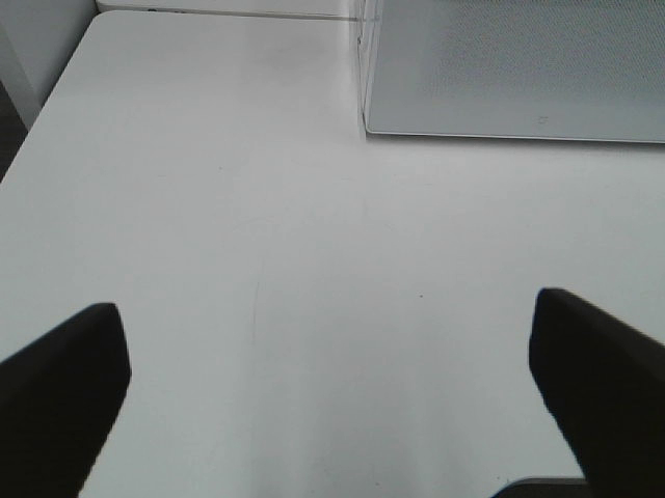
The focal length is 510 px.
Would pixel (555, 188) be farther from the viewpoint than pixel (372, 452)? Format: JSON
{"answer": true}
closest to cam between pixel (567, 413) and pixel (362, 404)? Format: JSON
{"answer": "pixel (567, 413)"}
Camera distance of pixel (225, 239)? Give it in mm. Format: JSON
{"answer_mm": 452}
